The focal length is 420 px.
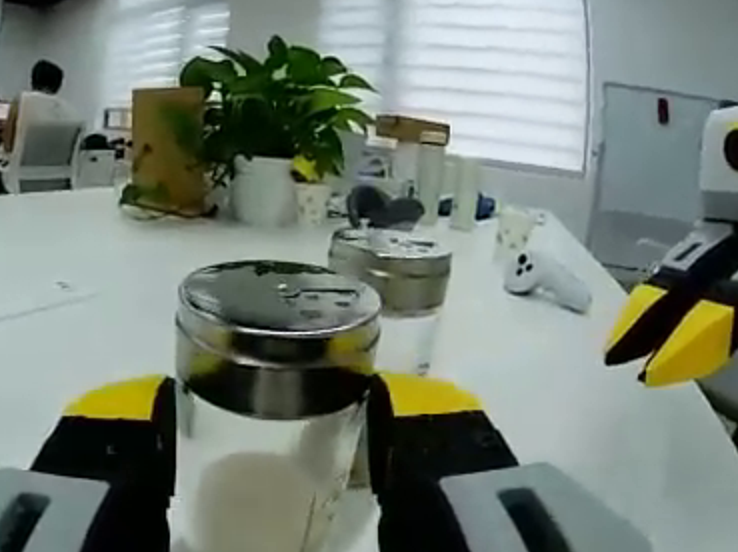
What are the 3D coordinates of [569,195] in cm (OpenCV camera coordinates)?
(109.2, -37.2, 205.6)

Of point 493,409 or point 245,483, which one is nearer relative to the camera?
point 245,483

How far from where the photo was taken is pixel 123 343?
0.911 feet

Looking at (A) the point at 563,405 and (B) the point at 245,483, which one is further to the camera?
(A) the point at 563,405

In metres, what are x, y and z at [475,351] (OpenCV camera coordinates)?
(0.097, 0.069, 0.370)

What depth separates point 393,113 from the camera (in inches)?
90.38

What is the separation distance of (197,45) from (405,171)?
2207mm

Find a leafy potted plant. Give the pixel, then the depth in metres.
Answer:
(273,131), 0.707 metres

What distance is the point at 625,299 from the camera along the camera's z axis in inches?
21.72

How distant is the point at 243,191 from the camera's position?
743 millimetres

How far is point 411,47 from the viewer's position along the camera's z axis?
2.155m

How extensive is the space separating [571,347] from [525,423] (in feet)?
0.514

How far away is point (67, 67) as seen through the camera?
3.327m

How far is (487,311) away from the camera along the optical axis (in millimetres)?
469

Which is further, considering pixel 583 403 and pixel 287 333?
pixel 583 403

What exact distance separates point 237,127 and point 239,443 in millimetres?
700

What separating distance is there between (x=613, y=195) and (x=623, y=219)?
123 mm

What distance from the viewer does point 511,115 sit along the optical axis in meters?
2.077

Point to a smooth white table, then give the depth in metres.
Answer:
(23,321), 0.256 metres

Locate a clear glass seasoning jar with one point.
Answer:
(273, 427)
